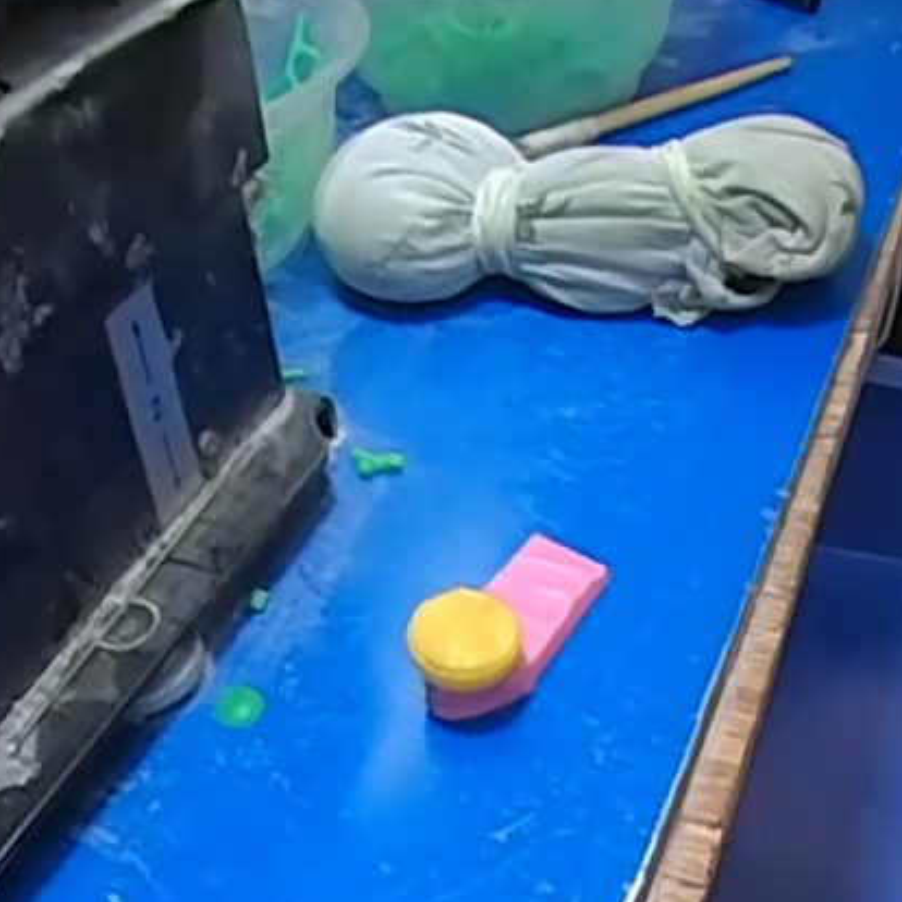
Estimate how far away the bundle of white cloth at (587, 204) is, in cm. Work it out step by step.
Edges: (314, 214), (860, 222)
Real size ≈ 14.3 cm
Apparent size = √((860 - 314)² + (222 - 214)²) = 546 px
Focal length ≈ 1300 px
Distance from the camera = focal length × real size / apparent size = 1300 × 14.3 / 546 = 34.0 cm
